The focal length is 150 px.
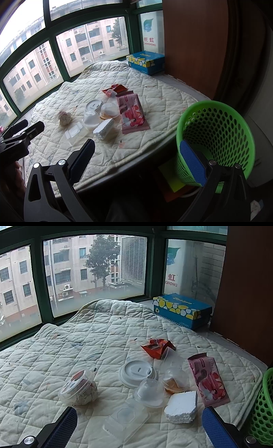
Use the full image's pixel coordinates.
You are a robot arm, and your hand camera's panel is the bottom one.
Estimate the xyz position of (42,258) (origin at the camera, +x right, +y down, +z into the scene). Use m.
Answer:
(-0.377, -0.340, 0.487)

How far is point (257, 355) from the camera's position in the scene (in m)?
0.444

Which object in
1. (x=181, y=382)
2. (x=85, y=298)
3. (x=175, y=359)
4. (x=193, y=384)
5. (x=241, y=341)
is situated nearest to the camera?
(x=181, y=382)

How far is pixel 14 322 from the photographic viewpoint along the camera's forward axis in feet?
1.753

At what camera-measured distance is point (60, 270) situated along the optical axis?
1.917 ft

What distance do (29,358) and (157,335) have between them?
454mm

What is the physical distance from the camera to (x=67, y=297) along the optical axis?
0.669 meters

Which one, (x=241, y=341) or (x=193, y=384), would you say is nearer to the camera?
(x=193, y=384)

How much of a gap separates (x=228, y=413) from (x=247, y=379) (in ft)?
0.502

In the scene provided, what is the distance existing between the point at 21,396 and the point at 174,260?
3.813 ft

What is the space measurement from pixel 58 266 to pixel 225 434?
0.745m

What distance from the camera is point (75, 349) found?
0.467 metres

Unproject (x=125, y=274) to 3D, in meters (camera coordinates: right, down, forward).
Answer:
(-0.063, -0.356, 0.817)

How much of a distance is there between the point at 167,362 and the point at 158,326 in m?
0.218

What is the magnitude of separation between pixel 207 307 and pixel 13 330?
861 millimetres

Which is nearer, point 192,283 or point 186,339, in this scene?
point 186,339

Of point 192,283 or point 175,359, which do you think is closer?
point 175,359

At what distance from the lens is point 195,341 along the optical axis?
1.672ft

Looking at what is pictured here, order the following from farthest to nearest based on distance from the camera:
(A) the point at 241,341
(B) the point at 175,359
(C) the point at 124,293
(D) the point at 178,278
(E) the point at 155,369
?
(D) the point at 178,278, (C) the point at 124,293, (A) the point at 241,341, (B) the point at 175,359, (E) the point at 155,369

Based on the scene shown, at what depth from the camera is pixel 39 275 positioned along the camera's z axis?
1.653ft

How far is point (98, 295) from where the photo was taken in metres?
0.773

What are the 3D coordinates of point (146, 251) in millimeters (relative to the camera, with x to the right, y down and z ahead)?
(56, -510, 818)

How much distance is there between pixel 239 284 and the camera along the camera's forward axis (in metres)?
0.436
